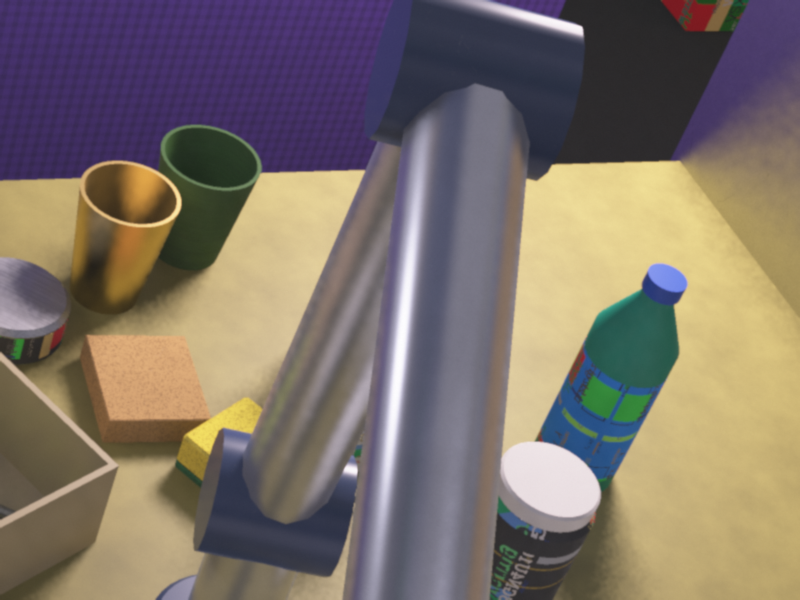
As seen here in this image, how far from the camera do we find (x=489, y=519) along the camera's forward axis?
76.3 cm

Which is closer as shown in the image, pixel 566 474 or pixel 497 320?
pixel 497 320

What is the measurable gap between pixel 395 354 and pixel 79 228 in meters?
0.69

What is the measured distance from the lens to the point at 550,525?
129.5cm

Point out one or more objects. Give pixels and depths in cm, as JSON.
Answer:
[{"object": "cup", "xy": [202, 203], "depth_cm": 148.4}, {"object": "bottle", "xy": [618, 375], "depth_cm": 140.7}]

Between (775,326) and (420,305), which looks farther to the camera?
(775,326)

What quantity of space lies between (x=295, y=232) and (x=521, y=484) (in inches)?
15.62

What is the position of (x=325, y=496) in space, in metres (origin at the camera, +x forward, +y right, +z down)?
(1.119, -0.043, 0.112)

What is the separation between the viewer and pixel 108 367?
4.581 ft

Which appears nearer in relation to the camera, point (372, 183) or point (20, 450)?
point (372, 183)

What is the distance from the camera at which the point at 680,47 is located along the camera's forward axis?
3.92 metres

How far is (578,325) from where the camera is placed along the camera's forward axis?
164.0 cm

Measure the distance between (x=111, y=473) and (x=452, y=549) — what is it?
0.55 meters

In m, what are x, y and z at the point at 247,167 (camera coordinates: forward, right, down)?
(1.528, -0.119, -0.103)

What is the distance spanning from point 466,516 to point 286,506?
1.229 ft

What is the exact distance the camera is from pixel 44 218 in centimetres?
153.3

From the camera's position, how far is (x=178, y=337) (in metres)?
1.44

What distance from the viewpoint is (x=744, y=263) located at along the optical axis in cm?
178.5
